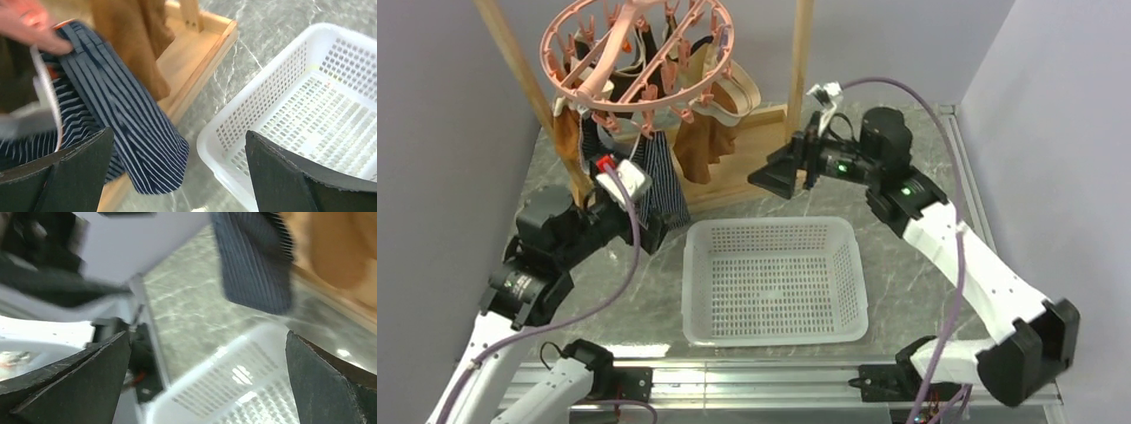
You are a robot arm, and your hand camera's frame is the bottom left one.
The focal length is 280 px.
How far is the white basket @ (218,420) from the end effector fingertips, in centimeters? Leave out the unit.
37.2
